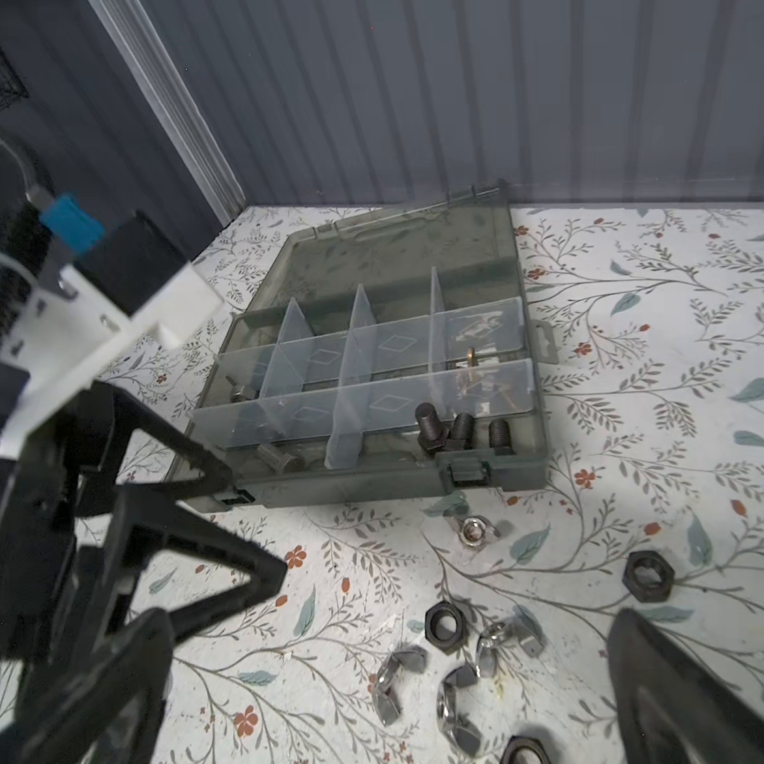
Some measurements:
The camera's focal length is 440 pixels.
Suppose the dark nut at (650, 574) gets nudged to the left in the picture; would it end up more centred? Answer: Yes.
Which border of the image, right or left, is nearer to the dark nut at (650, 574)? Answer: Right.
